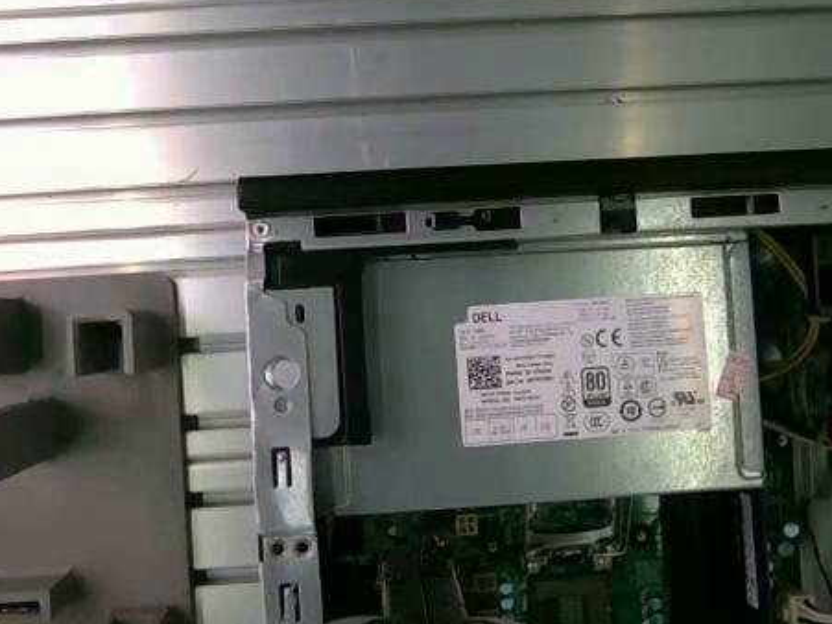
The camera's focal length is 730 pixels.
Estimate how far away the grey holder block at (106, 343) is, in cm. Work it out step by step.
Actual size: about 4.4 cm
Edges: (68, 345), (160, 342)
Size in pixels = sqrt((160 - 68)^2 + (345 - 342)^2) = 92 px
Depth = focal length * actual size / size in pixels = 730 * 4.4 / 92 = 34.9 cm
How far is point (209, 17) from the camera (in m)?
0.387
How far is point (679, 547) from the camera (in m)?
0.362
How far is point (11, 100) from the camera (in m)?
0.383
